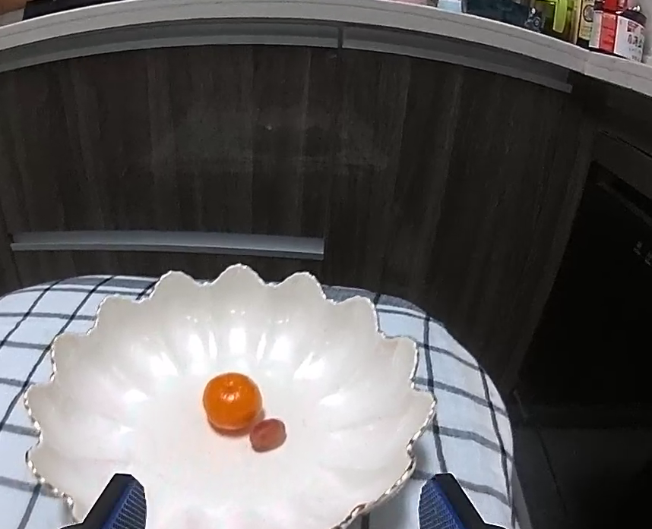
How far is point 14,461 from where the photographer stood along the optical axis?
11.12 inches

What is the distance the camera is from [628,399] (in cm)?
51.1

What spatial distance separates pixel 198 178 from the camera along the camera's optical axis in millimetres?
710

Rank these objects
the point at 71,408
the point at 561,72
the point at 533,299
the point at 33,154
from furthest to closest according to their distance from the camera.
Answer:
the point at 533,299, the point at 33,154, the point at 561,72, the point at 71,408

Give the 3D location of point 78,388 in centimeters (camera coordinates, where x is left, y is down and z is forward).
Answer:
(19.2, 9.1, 31.8)

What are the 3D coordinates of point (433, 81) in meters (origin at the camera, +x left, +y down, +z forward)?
(-0.158, -0.271, 0.639)

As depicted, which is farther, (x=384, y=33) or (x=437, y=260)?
(x=437, y=260)

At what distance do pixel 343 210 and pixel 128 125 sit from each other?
1.188 feet

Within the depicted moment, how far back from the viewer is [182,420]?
34.0cm

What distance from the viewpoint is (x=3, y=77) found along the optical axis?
59.6 centimetres

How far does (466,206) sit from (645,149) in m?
0.311

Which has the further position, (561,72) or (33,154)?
(33,154)

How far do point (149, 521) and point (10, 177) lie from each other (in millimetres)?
700

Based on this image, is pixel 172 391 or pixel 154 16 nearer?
pixel 172 391

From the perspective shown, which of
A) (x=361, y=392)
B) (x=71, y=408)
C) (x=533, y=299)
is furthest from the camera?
(x=533, y=299)

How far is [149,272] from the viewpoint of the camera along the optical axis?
782 millimetres

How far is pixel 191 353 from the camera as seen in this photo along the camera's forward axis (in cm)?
40.1

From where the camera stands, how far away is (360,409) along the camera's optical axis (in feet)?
1.153

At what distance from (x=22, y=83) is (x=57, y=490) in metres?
0.675

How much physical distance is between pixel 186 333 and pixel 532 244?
60.8 cm

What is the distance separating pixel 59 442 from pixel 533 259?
76.2 centimetres

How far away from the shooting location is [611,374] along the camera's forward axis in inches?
22.00

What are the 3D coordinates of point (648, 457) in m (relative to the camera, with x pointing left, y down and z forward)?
(-0.408, 0.211, 0.443)
